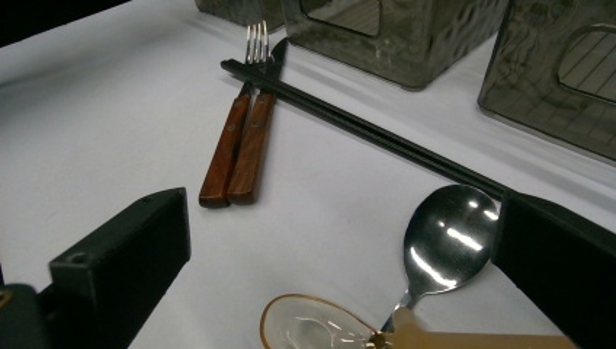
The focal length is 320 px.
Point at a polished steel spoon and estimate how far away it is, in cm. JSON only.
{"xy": [442, 240], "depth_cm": 13.7}
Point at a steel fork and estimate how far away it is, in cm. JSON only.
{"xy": [236, 138], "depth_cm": 20.5}
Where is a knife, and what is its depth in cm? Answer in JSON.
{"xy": [254, 146], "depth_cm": 19.6}
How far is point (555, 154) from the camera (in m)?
0.170
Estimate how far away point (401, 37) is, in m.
0.205
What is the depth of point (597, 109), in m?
0.151
